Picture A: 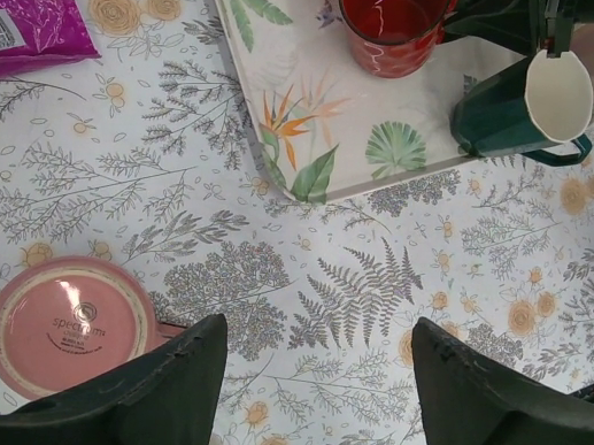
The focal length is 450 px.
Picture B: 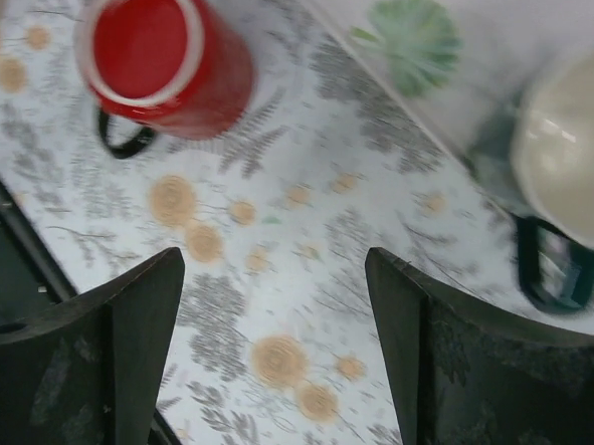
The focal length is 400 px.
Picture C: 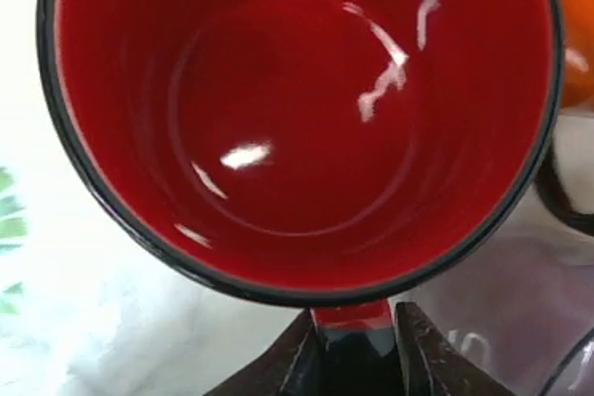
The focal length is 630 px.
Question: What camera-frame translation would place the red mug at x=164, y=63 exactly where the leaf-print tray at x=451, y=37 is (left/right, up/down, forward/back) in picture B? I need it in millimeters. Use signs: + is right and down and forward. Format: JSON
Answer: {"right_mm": 174, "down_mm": -34, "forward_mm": 45}

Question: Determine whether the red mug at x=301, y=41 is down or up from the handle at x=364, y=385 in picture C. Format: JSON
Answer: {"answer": "up"}

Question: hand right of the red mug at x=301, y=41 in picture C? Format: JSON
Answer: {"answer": true}

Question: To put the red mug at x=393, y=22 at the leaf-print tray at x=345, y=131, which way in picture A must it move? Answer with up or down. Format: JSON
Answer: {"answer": "down"}

